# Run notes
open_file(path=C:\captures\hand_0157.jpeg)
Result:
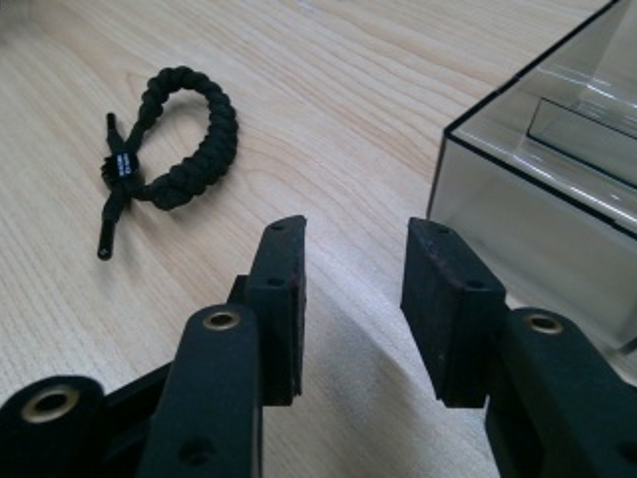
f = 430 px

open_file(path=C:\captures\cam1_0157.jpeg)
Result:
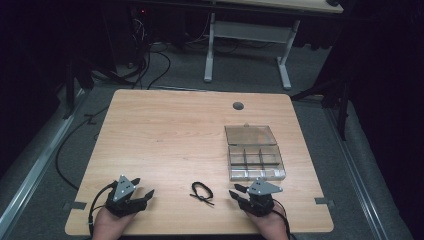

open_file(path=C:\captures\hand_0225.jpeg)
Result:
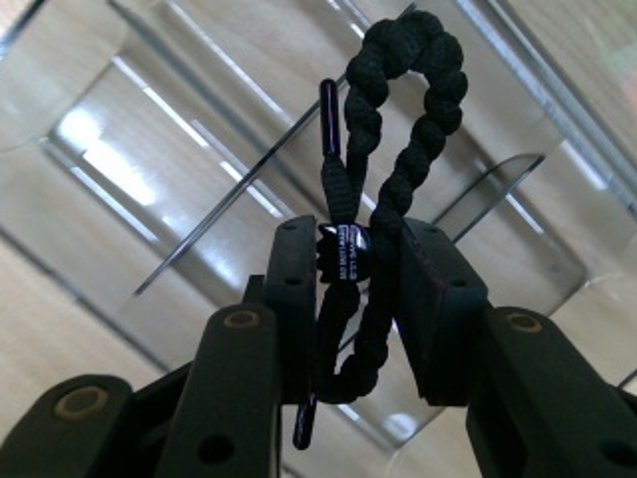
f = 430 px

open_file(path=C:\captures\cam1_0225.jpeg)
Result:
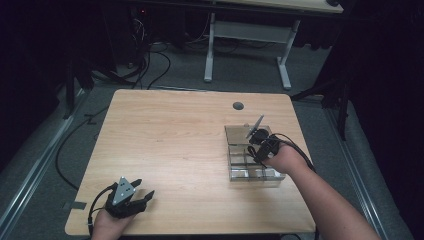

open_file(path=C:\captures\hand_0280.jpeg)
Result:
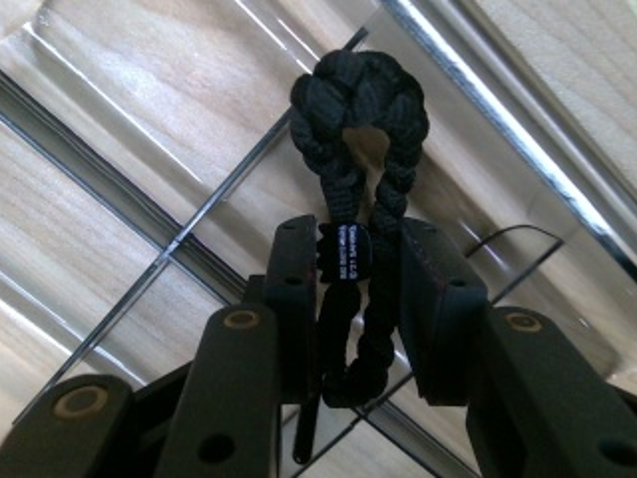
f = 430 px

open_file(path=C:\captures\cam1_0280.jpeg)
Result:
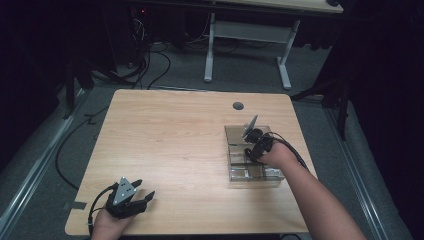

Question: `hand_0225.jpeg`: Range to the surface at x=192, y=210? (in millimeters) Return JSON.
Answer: {"value_mm": 154}

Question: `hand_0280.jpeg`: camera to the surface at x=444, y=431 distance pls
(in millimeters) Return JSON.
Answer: {"value_mm": 134}

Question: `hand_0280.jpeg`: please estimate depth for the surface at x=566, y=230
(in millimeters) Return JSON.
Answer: {"value_mm": 113}

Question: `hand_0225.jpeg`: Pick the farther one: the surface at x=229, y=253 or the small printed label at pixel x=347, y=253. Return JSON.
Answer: {"value": "surface at x=229, y=253"}

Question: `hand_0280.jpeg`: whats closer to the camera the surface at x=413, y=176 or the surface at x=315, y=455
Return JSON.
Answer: {"value": "surface at x=413, y=176"}

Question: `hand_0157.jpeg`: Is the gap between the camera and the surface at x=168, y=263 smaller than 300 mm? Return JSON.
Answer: {"value": true}

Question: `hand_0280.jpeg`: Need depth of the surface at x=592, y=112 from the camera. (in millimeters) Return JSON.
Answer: {"value_mm": 105}

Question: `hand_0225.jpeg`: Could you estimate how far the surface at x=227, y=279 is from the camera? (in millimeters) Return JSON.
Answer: {"value_mm": 160}

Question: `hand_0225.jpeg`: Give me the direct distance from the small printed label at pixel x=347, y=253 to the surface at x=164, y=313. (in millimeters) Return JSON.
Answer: {"value_mm": 96}

